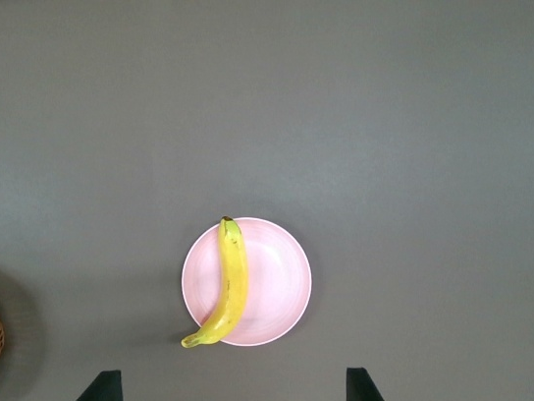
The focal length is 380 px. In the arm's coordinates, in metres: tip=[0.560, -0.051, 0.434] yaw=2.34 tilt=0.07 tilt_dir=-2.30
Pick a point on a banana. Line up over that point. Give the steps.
Banana: pixel (225, 316)
Where the gripper would land: (251, 264)
Error right in the image ≈ -0.039 m
Error up in the image ≈ -0.072 m
Image right, in the arm's axes = (cos(yaw), sin(yaw)) = (cos(2.34), sin(2.34)) = (-0.696, 0.718)
Image up, in the arm's axes = (-sin(yaw), cos(yaw)) = (-0.718, -0.696)
Move = error right · image right + error up · image up = -0.039 · (-0.696, 0.718) + (-0.072) · (-0.718, -0.696) = (0.079, 0.022) m
Goal = tip + move = (0.560, -0.051) + (0.079, 0.022) = (0.639, -0.029) m
Distance to move = √(0.079² + 0.022²) = 0.082 m
Lined up before moving (within 0.02 m)? 0.082 ≥ 0.02, so no
